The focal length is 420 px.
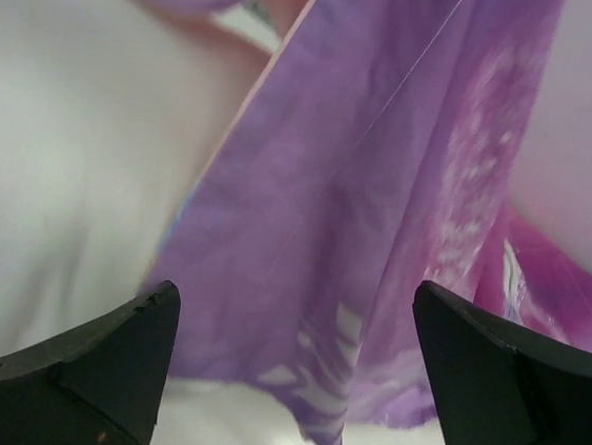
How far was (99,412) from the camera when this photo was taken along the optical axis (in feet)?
0.29

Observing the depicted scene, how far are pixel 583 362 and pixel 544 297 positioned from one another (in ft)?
1.75

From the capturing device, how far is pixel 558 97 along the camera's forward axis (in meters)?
0.53

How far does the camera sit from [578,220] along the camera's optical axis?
0.60 metres

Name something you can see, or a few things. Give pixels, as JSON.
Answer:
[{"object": "thin purple-and-pink printed fabric pillowcase", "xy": [382, 182]}]

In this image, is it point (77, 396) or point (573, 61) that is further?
point (573, 61)

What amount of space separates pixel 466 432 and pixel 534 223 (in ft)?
2.13

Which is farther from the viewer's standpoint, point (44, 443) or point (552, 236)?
point (552, 236)

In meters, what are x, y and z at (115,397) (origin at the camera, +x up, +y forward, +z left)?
(-0.041, 0.096, 0.042)

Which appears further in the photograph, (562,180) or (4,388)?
(562,180)

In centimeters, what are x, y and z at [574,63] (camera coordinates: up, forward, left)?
(19.5, 49.9, -34.2)

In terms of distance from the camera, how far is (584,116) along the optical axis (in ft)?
1.71

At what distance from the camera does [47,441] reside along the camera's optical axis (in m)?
0.07

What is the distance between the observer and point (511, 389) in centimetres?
7.9

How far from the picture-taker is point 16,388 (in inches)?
2.48

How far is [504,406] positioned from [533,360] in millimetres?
15

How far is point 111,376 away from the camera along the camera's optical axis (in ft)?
0.31

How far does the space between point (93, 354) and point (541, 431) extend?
8.7 cm
